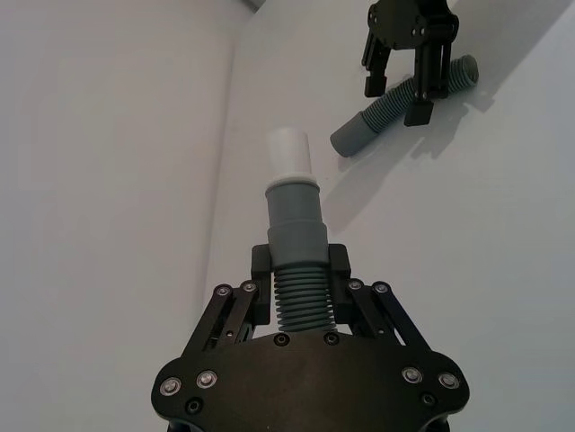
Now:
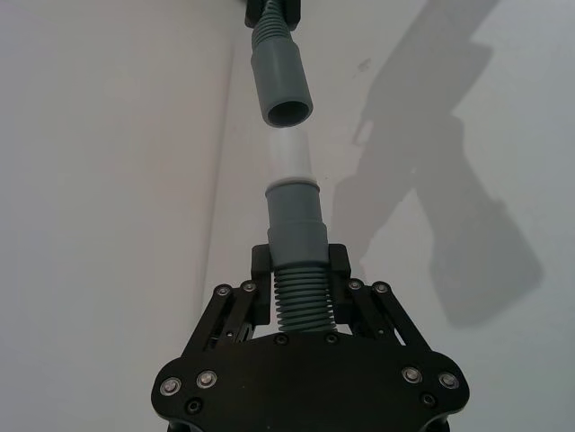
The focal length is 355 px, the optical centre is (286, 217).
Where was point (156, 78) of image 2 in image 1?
[158, 78]
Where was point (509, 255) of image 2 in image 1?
[510, 254]
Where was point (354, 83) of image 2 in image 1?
[355, 84]
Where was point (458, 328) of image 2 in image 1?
[459, 326]
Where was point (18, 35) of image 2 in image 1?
[21, 34]
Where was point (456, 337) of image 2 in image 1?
[457, 334]
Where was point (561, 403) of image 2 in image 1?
[560, 399]
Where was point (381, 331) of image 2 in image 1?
on the gripper
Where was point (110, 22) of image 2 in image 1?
[113, 21]
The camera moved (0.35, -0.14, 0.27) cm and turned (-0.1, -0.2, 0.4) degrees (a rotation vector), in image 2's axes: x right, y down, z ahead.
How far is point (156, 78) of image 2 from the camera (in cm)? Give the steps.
In image 1: (158, 78)
Lens distortion: small
With the camera's turn undone = (158, 78) rotated by (0.1, 0.2, -0.4) degrees = (158, 78)
Shift in x = 158 - 156 = 2 px, too small to triangulate
Depth ≈ 68.3 cm
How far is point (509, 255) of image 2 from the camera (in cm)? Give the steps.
In image 1: (510, 254)
Lens distortion: small
With the camera's turn undone = (510, 254) rotated by (0.1, 0.2, -0.4) degrees = (512, 252)
Shift in x = 512 - 509 = 3 px, too small to triangulate
Depth ≈ 22.1 cm
